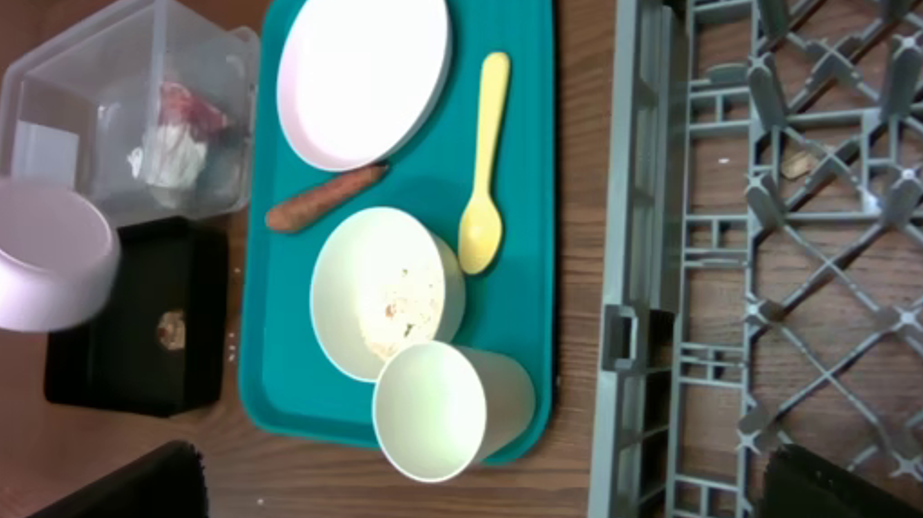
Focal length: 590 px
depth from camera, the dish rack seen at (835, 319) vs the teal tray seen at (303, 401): closer
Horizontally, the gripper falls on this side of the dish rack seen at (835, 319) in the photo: left
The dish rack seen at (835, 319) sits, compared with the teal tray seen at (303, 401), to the right in the photo.
